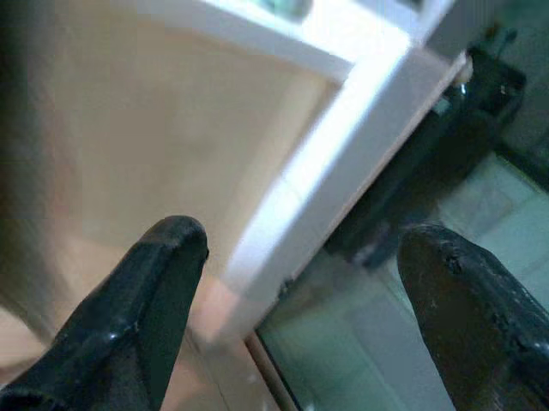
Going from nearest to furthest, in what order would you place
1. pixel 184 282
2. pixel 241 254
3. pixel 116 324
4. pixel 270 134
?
1. pixel 116 324
2. pixel 184 282
3. pixel 270 134
4. pixel 241 254

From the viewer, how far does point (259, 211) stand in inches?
25.93

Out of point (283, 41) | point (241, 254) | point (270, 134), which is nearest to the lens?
point (283, 41)

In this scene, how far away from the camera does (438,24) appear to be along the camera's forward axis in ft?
1.508

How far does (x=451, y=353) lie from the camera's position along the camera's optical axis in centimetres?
7.6

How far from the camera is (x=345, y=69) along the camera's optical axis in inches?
19.27

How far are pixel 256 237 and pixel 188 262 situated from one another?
0.599 meters

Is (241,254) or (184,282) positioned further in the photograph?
(241,254)

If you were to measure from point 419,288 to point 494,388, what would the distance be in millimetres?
29

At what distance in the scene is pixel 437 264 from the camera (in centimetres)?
8.1

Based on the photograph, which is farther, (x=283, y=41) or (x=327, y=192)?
(x=327, y=192)

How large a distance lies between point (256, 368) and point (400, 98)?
754 millimetres

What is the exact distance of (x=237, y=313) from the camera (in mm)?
846

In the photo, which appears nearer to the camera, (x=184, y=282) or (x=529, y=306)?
(x=529, y=306)

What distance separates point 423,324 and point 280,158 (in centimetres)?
51.9

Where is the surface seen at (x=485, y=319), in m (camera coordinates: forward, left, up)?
(0.065, -0.040, -0.023)

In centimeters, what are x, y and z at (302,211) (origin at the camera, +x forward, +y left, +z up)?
(64.6, -5.2, -2.2)

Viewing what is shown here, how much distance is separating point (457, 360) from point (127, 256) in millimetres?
74

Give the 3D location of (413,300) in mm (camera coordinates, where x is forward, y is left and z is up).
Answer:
(94, -38, -28)

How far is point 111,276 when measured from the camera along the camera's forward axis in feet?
0.226

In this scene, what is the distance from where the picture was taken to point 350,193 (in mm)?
678

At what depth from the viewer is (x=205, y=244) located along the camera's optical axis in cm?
10.3

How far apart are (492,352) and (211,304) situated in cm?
83.5
